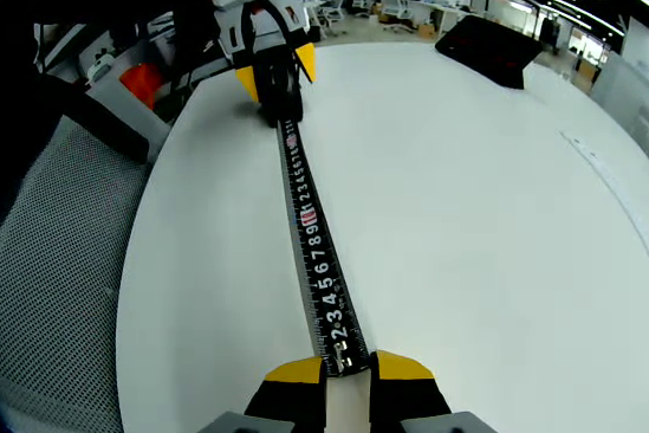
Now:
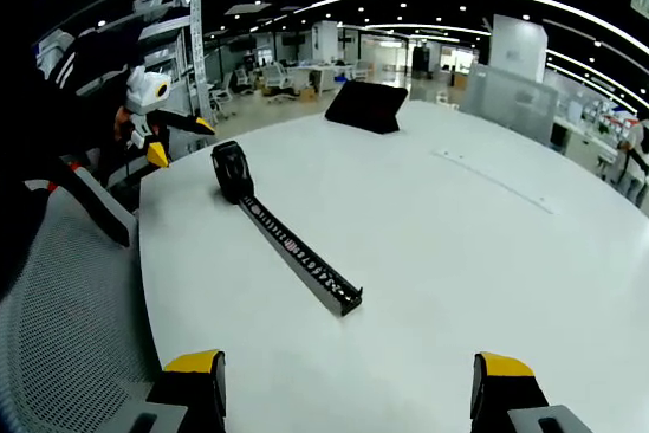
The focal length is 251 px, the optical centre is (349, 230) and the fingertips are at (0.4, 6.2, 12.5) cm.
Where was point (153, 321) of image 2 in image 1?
[126, 264]
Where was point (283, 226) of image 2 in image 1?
[311, 181]
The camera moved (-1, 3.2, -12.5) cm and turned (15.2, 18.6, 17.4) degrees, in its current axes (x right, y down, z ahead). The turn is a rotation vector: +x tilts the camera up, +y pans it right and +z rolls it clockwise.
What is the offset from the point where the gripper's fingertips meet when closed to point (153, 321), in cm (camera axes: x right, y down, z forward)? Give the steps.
In image 1: (126, 264)
Lens distortion: too large to triangulate
Depth by eye ≈ 19.3 cm
Right of the camera ≈ -20.9 cm
Down from the camera ≈ 9.6 cm
Offset = (right, down, depth) - fingertips = (-20.9, 9.6, 19.3) - (0.4, 6.2, 12.5) = (-21.3, 3.4, 6.8) cm
Between the fingers? no
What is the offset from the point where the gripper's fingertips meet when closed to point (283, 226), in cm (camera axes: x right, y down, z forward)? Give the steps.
In image 1: (311, 181)
Lens distortion: small
Corrected for the turn = (311, 181) rotated by (-15.2, -18.6, -17.4) degrees = (217, 274)
Parallax in x = 217 - 283 = -66 px
Pixels from centre = 217 - 349 = -132 px
Depth = (focal length · move right - pixels from centre · move ahead) / parallax = (251 · (-1) - (-132) · (-12.5)) / (-66) = (-251 - 1650) / (-66) = -1901 / (-66) = 28.8 cm
Right of the camera ≈ -7.8 cm
Down from the camera ≈ -0.5 cm
Offset = (right, down, depth) - fingertips = (-7.8, -0.5, 28.8) - (0.4, 6.2, 12.5) = (-8.2, -6.7, 16.3) cm
Between the fingers? no
